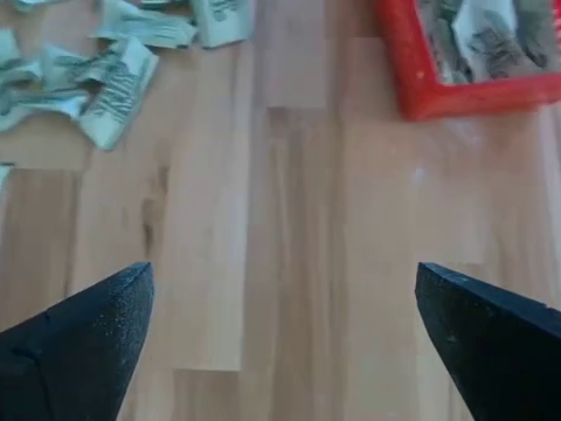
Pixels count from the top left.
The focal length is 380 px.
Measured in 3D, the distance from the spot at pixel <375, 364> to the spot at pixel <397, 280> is 4.4 cm.
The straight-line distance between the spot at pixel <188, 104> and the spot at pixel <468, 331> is 18.3 cm.
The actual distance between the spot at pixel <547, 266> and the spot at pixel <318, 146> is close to 13.6 cm.
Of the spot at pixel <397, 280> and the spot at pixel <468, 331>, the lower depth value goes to the spot at pixel <468, 331>.
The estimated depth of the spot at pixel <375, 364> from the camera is 19.0 cm.
